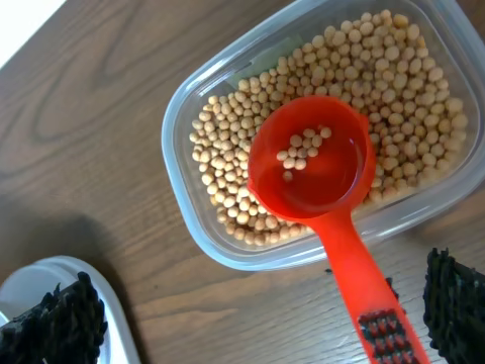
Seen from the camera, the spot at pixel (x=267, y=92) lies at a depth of 19.2 cm.
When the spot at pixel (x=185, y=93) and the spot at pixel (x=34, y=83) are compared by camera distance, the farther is the spot at pixel (x=34, y=83).
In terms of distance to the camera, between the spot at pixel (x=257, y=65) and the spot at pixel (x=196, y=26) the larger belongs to the spot at pixel (x=196, y=26).
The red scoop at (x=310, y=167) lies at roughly 18.3 cm from the camera.
